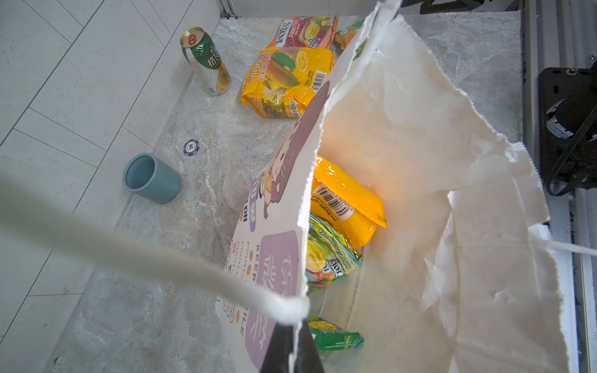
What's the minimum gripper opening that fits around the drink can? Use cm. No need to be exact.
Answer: Roughly 6 cm.
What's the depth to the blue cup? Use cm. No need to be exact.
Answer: It's roughly 43 cm from the lens.
